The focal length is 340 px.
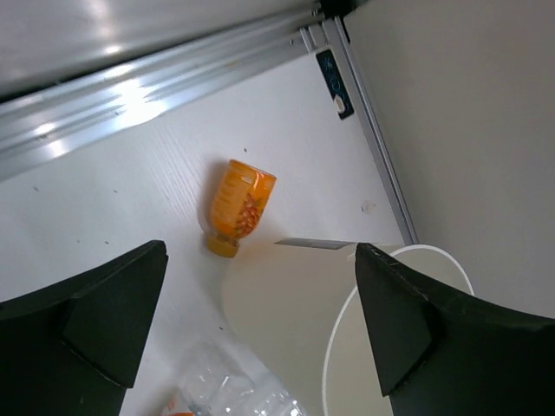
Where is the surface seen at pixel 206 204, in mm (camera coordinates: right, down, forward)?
(-84, -10, 448)

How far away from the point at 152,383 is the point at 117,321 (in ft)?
1.238

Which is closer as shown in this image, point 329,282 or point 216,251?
point 329,282

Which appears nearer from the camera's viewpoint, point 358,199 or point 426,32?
point 426,32

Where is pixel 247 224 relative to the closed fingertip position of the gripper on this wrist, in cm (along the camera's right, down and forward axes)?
(-2.3, 0.0, 26.5)

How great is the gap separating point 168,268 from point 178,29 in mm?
300

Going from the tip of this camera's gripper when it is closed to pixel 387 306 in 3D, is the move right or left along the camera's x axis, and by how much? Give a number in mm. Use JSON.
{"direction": "right", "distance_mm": 42}

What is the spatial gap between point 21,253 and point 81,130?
0.147m

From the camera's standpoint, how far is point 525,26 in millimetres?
371

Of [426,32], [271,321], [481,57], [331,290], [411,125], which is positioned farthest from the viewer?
[411,125]

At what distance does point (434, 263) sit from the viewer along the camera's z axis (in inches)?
12.55

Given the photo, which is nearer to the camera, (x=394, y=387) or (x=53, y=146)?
(x=394, y=387)

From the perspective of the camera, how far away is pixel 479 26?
1.328 feet

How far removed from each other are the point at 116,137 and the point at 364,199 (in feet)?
1.290

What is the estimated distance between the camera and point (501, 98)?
0.424 metres

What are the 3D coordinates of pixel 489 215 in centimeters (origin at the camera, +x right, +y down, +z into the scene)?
(33.5, 0.6, 51.7)

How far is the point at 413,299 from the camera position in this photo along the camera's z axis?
0.086m

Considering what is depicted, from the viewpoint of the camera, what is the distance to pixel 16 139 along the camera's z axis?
0.362m

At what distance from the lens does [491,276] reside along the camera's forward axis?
569mm

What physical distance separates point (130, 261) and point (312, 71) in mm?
477

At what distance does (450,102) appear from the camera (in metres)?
0.480

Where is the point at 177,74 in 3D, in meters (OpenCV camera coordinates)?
(-0.120, -0.176, 0.436)

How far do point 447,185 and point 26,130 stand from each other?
0.588 m

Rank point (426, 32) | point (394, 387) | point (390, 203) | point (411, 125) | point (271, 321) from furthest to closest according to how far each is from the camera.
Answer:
point (390, 203) → point (411, 125) → point (426, 32) → point (271, 321) → point (394, 387)

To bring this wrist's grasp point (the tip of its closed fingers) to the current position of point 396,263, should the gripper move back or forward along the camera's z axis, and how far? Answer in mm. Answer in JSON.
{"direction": "back", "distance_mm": 37}

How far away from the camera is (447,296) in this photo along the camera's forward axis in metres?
0.084

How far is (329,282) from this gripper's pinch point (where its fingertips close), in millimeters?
145
